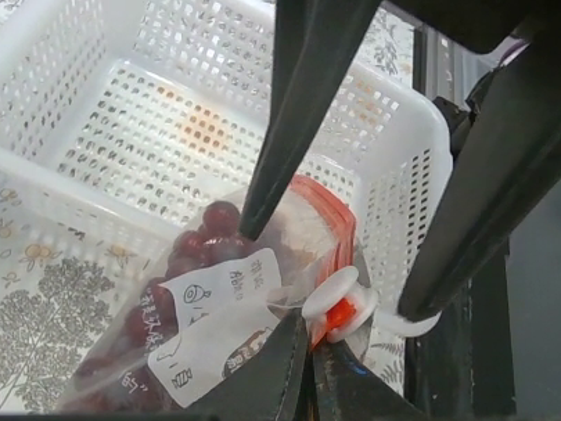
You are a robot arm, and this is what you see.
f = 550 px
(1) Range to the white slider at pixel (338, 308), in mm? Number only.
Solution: 124
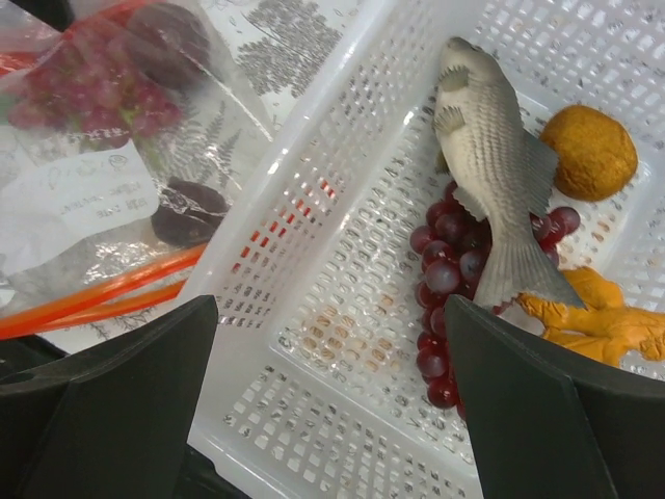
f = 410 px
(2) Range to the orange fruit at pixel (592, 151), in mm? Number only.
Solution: 264
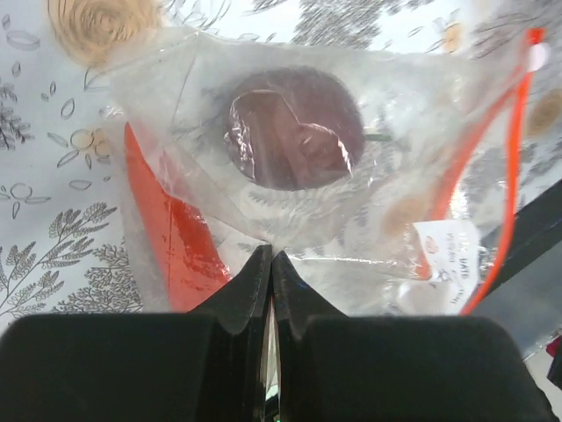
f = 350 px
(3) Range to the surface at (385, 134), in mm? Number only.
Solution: 221
